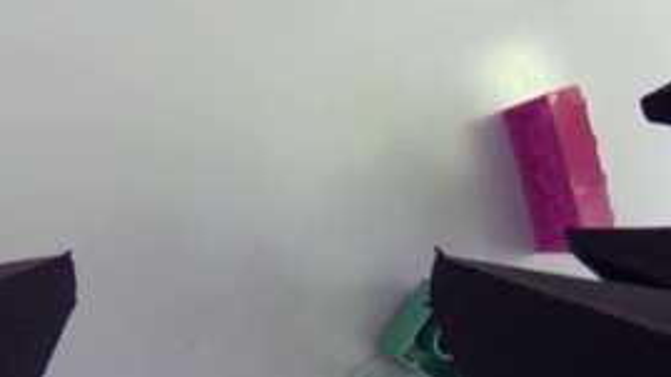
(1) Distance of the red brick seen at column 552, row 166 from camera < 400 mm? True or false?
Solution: True.
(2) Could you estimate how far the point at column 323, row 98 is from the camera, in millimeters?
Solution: Approx. 209 mm.
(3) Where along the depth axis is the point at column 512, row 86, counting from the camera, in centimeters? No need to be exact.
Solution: Approx. 24 cm.
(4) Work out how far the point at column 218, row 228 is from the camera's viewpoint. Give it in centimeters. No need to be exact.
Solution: Approx. 19 cm.
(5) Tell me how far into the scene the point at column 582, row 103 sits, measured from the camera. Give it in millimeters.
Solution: Approx. 209 mm.
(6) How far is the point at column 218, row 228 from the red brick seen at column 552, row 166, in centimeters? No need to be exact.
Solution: Approx. 13 cm.
